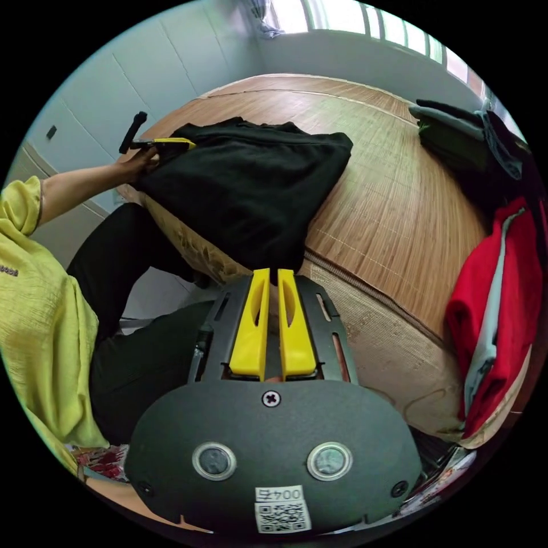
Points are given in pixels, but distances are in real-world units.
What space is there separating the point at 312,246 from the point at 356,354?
152mm

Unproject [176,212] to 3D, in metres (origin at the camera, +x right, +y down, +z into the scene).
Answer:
(-0.173, -0.118, 0.243)

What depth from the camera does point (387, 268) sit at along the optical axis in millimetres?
177

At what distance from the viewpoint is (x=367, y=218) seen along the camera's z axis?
0.204 m

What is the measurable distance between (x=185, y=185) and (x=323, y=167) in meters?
0.226

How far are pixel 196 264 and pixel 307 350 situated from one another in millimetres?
325

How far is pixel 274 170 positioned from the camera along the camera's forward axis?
0.736 ft

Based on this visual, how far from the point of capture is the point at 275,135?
26.6cm

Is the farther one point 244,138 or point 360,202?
point 244,138

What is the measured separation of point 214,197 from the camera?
0.216 m

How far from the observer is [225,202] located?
8.40 inches

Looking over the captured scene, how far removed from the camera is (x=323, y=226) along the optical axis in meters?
0.211

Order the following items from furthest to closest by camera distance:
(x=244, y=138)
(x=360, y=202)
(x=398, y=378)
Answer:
(x=244, y=138)
(x=360, y=202)
(x=398, y=378)

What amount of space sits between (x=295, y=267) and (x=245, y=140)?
0.316m

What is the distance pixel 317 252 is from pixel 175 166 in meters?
0.326

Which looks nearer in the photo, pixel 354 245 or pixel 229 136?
pixel 354 245

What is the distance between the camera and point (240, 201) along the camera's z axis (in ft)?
0.692

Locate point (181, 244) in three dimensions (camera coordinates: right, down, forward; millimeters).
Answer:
(-189, -70, 296)

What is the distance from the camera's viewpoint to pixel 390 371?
15.6 centimetres

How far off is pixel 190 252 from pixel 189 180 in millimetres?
138

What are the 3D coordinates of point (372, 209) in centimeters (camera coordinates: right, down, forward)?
(15.8, -10.7, 20.8)

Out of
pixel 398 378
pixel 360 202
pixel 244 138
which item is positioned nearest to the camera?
pixel 398 378
